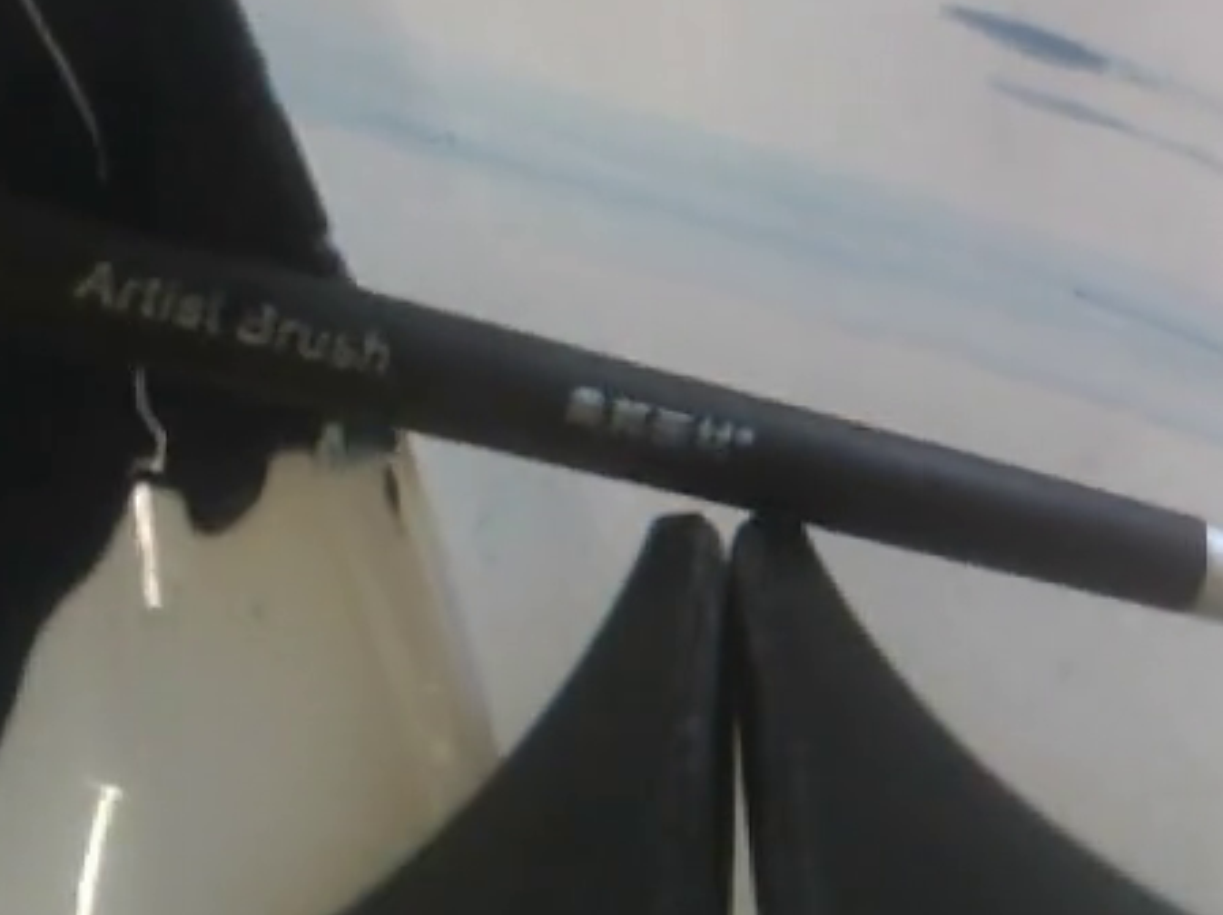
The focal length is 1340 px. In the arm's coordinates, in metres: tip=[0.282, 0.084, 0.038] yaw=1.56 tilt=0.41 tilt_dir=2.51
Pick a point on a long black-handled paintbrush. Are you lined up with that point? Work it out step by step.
Long black-handled paintbrush: pixel (652, 418)
Going straight down, the gripper lands at: (643, 559)
Error right in the picture: about -0.008 m
Error up in the picture: about 0.021 m
Picture right, in the arm's axes = (cos(yaw), sin(yaw)) = (cos(1.56), sin(1.56)) = (0.011, 1.000)
Picture up, in the arm's axes = (-sin(yaw), cos(yaw)) = (-1.000, 0.011)
Move = error right * picture right + error up * picture up = -0.008 * (0.011, 1.000) + 0.021 * (-1.000, 0.011) = (-0.021, -0.008) m
Goal = tip + move = (0.282, 0.084) + (-0.021, -0.008) = (0.261, 0.076) m
Distance to move = sqrt((-0.021)^2 + (-0.008)^2) = 0.022 m
Lined up (within 0.02 m)? 0.022 >= 0.02, so no
